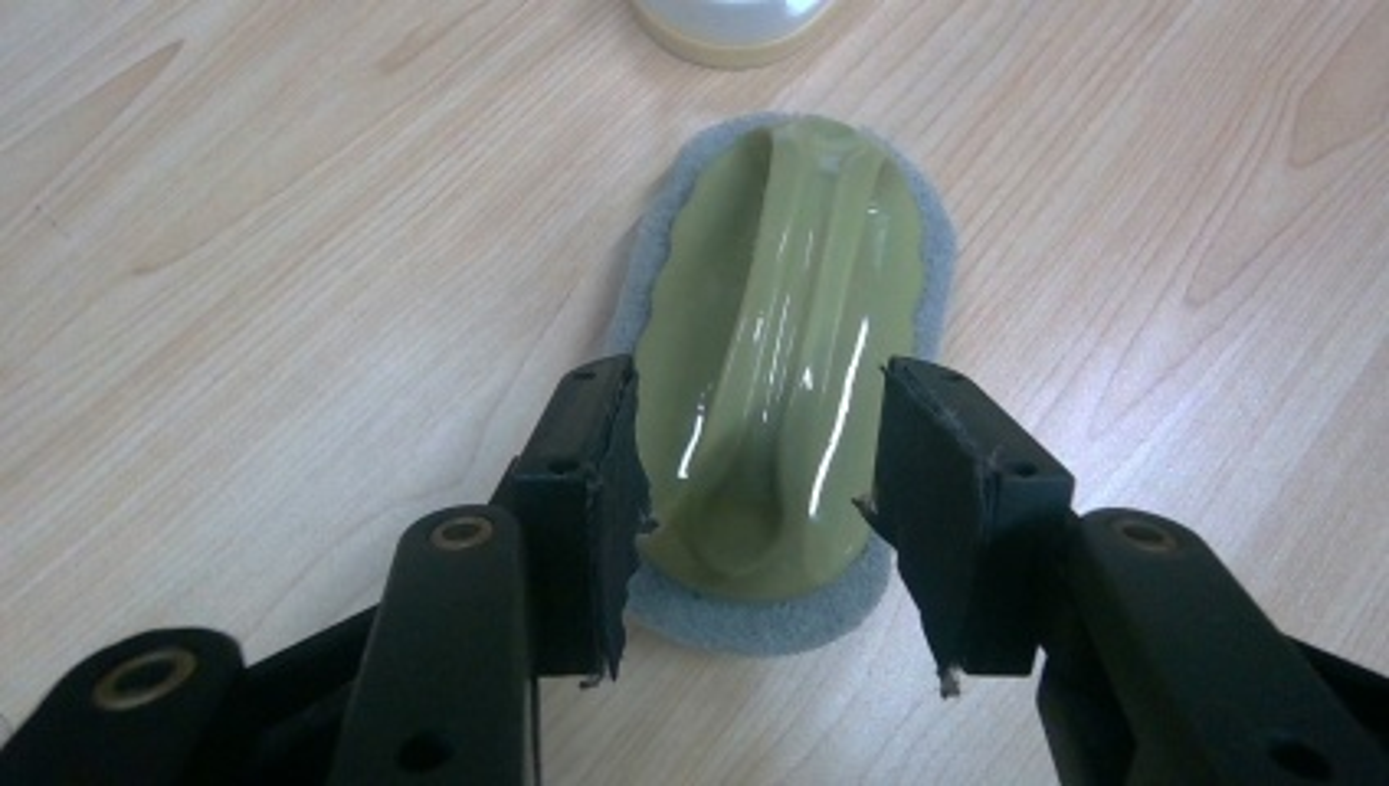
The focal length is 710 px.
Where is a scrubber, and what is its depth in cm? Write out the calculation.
Location: (794, 253)
Edge pixels: (707, 645), (820, 120)
Apparent size = √((820 − 707)² + (645 − 120)²) = 537 px
Physical size ≈ 12.3 cm
Distance from the camera = focal length × physical size ÷ apparent size = 710 × 12.3 ÷ 537 = 16.3 cm
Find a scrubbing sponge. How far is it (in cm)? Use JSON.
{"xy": [738, 627], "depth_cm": 15.6}
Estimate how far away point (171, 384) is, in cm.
19.1
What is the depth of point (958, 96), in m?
0.213
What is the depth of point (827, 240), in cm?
15.7
